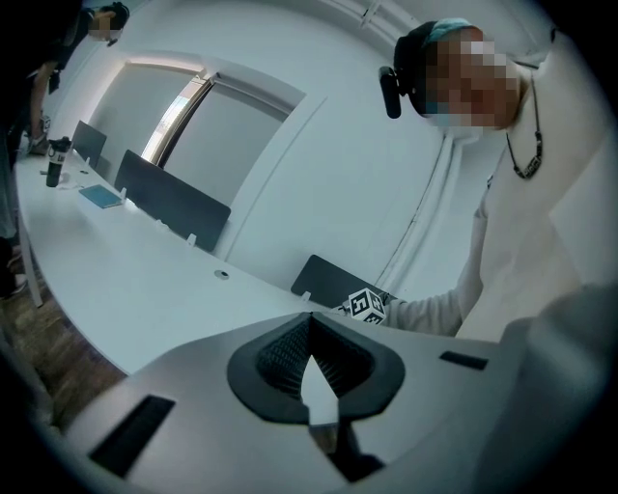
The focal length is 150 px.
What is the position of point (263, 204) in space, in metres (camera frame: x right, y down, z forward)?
(-0.238, -0.206, 0.716)

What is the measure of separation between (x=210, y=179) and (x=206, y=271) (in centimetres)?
60.0

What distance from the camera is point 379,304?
33.5 centimetres

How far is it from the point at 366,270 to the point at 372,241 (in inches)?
8.08

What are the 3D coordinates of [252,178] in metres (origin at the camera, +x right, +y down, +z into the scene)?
(-0.278, -0.319, 0.651)

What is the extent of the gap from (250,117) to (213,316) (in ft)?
3.578

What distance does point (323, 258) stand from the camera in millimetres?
862

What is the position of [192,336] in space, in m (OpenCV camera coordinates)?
(-0.268, 0.213, 0.248)

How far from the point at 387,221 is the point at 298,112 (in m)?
0.858

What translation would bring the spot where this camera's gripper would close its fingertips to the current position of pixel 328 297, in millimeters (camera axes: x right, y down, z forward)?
(100, 248, 673)

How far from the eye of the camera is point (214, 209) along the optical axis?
57.5cm

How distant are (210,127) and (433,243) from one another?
1776mm

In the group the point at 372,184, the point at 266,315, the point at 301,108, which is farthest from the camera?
the point at 372,184

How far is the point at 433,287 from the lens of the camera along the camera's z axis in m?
0.810

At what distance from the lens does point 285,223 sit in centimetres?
76.5

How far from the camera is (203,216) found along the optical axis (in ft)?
1.865

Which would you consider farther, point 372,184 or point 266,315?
point 372,184

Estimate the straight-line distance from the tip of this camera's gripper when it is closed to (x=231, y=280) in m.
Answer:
0.566

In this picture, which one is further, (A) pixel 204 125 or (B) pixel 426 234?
(B) pixel 426 234

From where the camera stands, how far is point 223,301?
420mm

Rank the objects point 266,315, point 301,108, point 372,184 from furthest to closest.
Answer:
1. point 372,184
2. point 301,108
3. point 266,315

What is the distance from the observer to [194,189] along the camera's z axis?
20.80 inches

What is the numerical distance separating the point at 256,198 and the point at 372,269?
34.05 inches

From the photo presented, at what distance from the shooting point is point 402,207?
0.921m

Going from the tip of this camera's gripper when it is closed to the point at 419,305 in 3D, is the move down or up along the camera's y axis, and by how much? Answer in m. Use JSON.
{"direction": "down", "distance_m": 0.113}

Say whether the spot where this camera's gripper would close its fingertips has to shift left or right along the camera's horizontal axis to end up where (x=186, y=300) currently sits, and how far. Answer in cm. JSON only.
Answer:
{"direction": "left", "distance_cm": 35.4}

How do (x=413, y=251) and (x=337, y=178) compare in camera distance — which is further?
(x=413, y=251)
